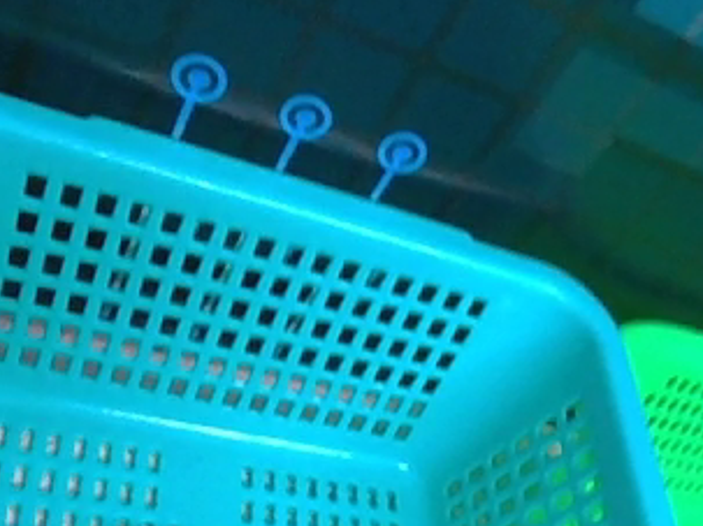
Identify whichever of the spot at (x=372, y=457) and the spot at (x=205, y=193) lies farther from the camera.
the spot at (x=372, y=457)
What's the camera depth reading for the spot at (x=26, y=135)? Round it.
11 inches
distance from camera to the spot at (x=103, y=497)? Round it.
13 inches
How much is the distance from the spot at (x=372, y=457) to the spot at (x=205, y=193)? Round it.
6 inches
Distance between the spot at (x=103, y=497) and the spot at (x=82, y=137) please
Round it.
5 inches
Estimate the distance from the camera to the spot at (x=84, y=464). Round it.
13 inches
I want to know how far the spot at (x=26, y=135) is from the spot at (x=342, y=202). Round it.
4 inches
